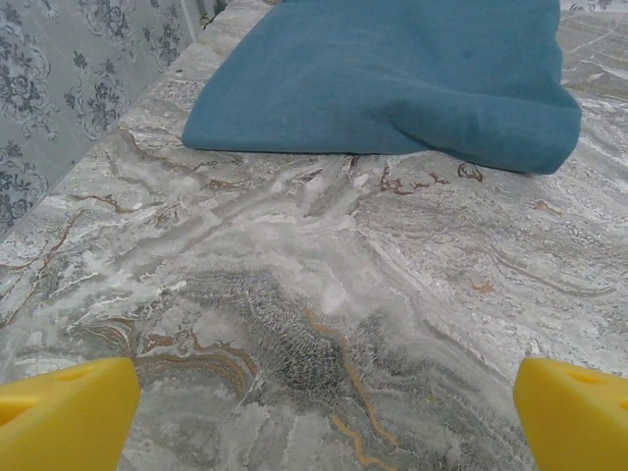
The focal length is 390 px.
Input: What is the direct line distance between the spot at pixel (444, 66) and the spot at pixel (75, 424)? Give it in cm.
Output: 24.0 centimeters
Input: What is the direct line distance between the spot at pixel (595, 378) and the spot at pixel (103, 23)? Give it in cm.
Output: 39.9 centimeters
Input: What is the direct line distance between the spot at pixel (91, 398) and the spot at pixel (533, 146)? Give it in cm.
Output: 19.3 centimeters
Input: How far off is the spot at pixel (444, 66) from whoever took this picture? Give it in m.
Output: 0.228 meters
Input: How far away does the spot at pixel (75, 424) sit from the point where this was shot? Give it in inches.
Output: 2.9 inches
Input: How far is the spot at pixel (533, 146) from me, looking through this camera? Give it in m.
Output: 0.179 meters
